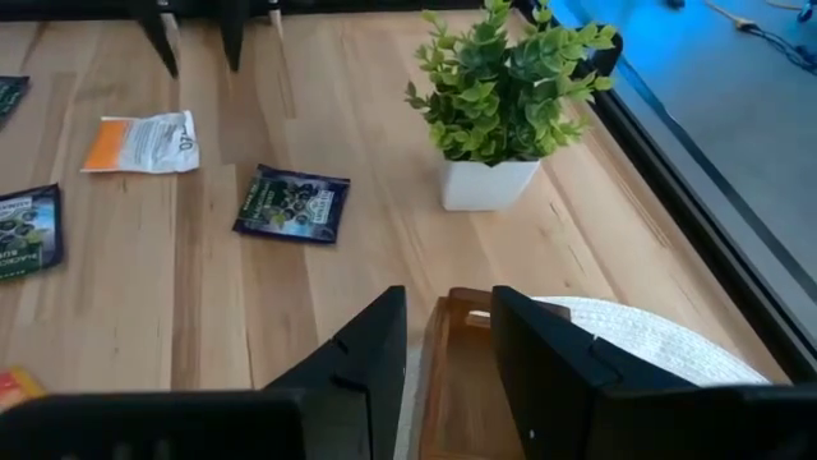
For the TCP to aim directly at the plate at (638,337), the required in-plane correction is 15 centimeters to the right and 12 centimeters down.
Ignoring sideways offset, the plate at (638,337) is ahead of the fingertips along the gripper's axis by 16 centimeters.
